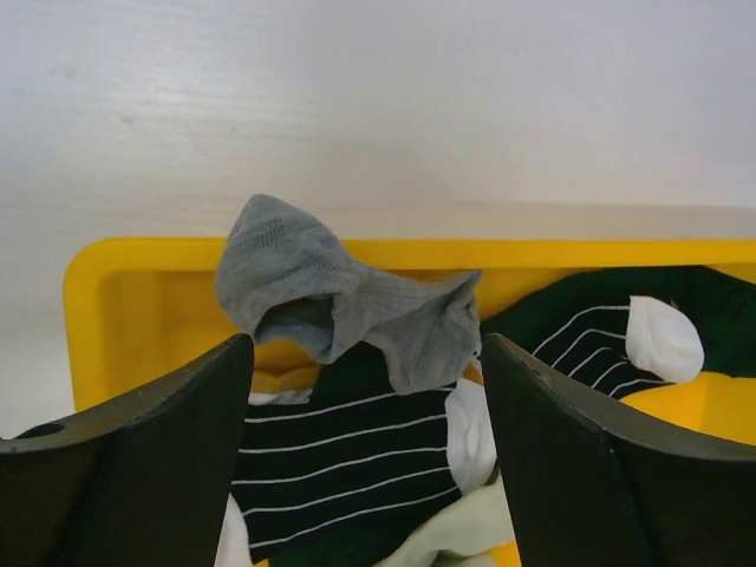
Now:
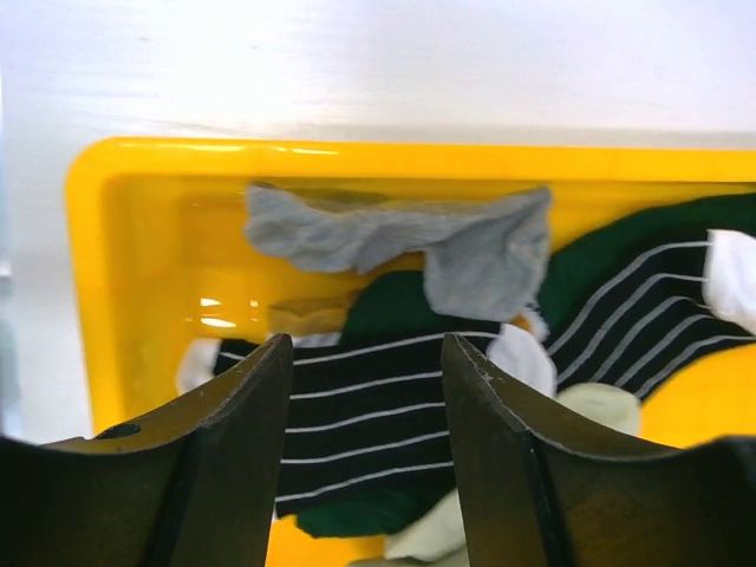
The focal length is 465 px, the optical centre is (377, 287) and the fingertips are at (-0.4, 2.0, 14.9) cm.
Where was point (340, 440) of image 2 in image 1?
[313, 488]
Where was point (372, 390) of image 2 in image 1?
[342, 442]
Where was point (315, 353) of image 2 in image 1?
[289, 411]
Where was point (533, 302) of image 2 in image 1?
[478, 358]
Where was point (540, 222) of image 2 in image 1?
[470, 293]
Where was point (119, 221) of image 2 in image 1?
[111, 311]
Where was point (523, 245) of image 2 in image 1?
[460, 312]
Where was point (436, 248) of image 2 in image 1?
[385, 327]
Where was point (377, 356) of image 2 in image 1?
[345, 412]
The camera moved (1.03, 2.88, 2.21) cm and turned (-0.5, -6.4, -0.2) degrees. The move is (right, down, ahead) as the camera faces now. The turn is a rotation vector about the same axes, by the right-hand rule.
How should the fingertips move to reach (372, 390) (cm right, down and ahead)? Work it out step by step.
Match in image 1: (342, 442)
Lens distortion: small
Corrected for the turn = (342, 442) rotated by (0.5, 6.4, 0.2) degrees = (394, 437)
Parallax in y = 437 − 390 = 47 px
Pixels from centre = 437 − 287 = 150 px
Depth = (focal length × move down − pixels from centre × move ahead) / parallax = (465 × 2.88 − 150 × 2.21) / 47 = (1339.2 − 331.5) / 47 = 1007.7 / 47 = 21.4 cm
Right of the camera = (x − centre x) × depth / focal length = (372 − 377) × 21.4 / 465 = -0.2 cm
Down from the camera = (y − centre y) × depth / focal length = (390 − 287) × 21.4 / 465 = 4.7 cm
Offset = (right, down, depth) − fingertips = (-0.2, 4.7, 21.4) − (-0.4, 2.0, 14.9) = (0.2, 2.7, 6.5) cm
Would closing now pinch that exact spot? no
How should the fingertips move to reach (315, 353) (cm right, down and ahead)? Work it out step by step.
Match in image 1: (289, 411)
Lens distortion: small
Corrected for the turn = (289, 411) rotated by (0.5, 6.4, 0.2) degrees = (342, 405)
Parallax in y = 405 − 353 = 52 px
Pixels from centre = 405 − 287 = 118 px
Depth = (focal length × move down − pixels from centre × move ahead) / parallax = (465 × 2.88 − 118 × 2.21) / 52 = (1339.2 − 260.78) / 52 = 1078.42 / 52 = 20.7 cm
Right of the camera = (x − centre x) × depth / focal length = (315 − 377) × 20.7 / 465 = -2.8 cm
Down from the camera = (y − centre y) × depth / focal length = (353 − 287) × 20.7 / 465 = 2.9 cm
Offset = (right, down, depth) − fingertips = (-2.8, 2.9, 20.7) − (-0.4, 2.0, 14.9) = (-2.4, 0.9, 5.8) cm
Would closing now pinch that exact spot? no
